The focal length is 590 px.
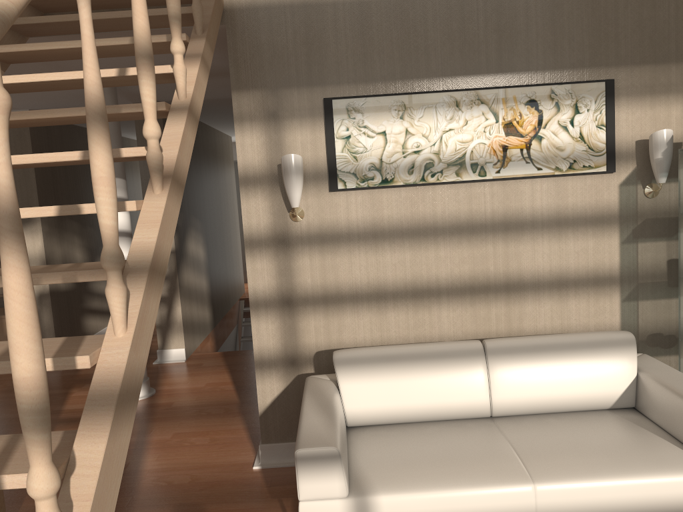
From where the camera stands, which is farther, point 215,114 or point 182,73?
point 215,114

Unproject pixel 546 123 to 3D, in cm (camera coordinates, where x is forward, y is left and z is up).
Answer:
(313, -109, 70)

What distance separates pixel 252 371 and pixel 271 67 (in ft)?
9.36

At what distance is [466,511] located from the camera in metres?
2.20

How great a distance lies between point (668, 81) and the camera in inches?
123

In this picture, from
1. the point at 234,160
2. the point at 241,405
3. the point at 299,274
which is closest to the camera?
the point at 299,274

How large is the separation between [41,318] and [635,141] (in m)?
5.12

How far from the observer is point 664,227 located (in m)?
3.22

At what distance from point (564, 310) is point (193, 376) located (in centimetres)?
318

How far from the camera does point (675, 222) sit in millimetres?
3214

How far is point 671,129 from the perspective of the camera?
3157 mm

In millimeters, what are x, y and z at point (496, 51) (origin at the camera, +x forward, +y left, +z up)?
(3100, -813, 1071)

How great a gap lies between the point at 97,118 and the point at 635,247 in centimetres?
287

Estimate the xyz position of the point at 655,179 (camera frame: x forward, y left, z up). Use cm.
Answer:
(309, -164, 40)

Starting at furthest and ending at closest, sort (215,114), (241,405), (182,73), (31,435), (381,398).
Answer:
(215,114) → (241,405) → (381,398) → (182,73) → (31,435)

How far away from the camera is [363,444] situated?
2.61 metres

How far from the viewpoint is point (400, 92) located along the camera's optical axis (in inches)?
123

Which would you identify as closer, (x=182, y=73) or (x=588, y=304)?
(x=182, y=73)

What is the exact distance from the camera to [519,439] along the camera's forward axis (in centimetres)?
254

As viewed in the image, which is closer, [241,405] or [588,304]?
[588,304]

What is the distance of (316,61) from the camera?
10.2ft

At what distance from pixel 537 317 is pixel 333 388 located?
4.07 feet

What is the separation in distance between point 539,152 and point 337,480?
1997mm
